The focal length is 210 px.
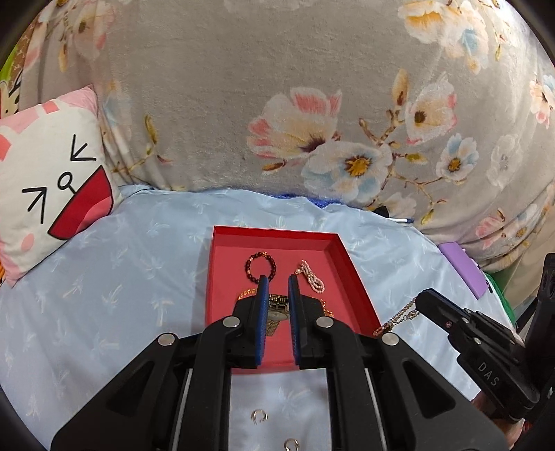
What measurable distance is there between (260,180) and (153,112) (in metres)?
0.297

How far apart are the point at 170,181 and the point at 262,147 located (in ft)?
0.802

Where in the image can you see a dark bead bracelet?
[261, 266]

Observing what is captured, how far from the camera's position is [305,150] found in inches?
17.49

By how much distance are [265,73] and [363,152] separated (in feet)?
0.888

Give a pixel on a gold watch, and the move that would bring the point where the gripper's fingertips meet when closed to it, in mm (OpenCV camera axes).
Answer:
[277,308], offset (0, 16, -7)

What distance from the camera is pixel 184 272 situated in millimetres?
323

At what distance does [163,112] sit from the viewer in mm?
348

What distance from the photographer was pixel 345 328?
7.5cm

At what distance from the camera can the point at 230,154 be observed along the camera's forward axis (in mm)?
446

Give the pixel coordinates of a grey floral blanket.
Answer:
[242, 86]

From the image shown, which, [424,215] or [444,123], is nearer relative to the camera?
[444,123]

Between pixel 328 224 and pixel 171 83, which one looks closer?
pixel 171 83

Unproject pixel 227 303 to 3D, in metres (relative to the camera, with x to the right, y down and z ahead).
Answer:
(-0.076, 0.118, 0.302)

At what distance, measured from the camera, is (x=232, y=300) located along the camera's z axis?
1.014 ft

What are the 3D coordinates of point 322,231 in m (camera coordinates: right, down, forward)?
(0.095, 0.013, 0.452)

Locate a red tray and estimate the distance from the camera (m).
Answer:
(222, 264), 0.360 m

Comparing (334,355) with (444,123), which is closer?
(334,355)

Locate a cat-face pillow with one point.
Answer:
[51,180]

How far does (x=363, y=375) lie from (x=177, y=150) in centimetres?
49.2

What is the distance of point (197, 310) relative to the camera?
280 millimetres

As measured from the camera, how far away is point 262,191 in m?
0.528
